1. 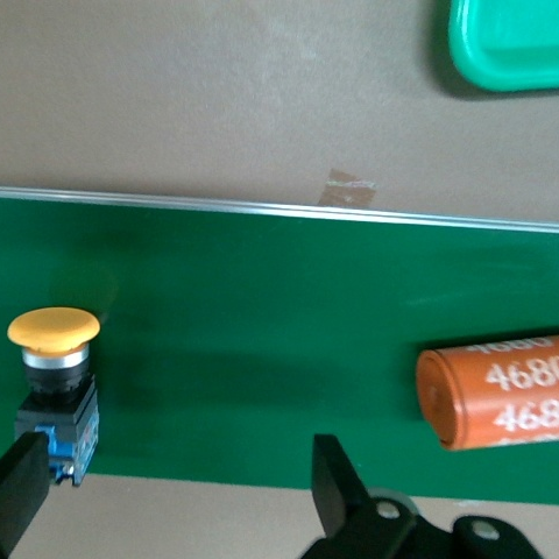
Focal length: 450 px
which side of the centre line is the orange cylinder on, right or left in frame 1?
right

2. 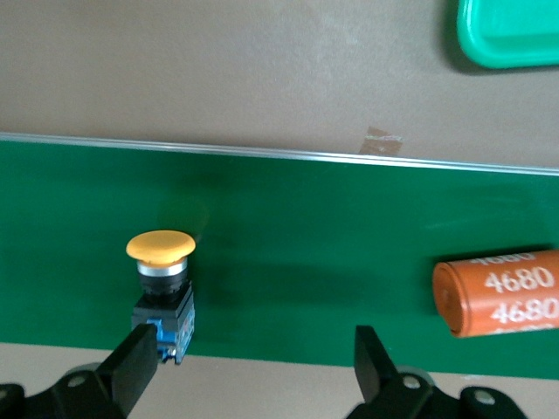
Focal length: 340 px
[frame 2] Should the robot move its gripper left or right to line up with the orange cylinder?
right

